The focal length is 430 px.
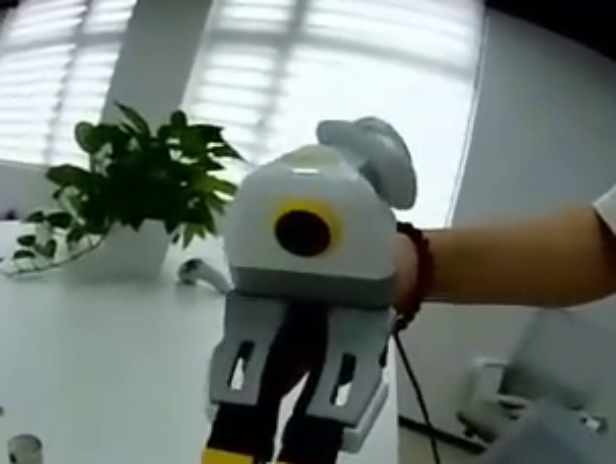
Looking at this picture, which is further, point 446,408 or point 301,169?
point 446,408

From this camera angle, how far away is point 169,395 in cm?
38.9

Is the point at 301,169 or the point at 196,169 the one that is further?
the point at 196,169

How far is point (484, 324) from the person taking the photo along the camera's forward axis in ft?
7.23

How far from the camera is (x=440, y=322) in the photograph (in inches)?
89.01

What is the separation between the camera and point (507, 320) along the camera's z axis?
7.129ft

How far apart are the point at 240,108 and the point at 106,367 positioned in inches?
94.18

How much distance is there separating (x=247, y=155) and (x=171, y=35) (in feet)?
3.58

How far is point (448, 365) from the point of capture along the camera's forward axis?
2231 millimetres

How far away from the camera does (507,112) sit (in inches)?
88.17

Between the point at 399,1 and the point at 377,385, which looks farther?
the point at 399,1

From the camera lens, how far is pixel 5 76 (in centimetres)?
321.0

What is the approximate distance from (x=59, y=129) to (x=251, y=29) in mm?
1700

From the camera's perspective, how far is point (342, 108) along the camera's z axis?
2.48 meters

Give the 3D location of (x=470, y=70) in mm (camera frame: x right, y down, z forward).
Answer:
(982, -994, 2314)

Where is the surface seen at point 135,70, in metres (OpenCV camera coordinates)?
(-1.145, -1.220, 2.769)

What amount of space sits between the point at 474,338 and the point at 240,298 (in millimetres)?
2282

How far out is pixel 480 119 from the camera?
2279mm

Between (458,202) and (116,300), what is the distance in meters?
2.03

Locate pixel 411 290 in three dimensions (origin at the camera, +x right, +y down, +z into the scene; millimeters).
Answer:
(61, 31, 247)

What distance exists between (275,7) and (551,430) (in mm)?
2880

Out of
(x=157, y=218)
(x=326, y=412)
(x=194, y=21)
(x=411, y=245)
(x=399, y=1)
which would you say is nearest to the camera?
(x=326, y=412)

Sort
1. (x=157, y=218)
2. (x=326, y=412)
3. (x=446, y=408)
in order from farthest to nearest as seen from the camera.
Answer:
(x=446, y=408), (x=157, y=218), (x=326, y=412)
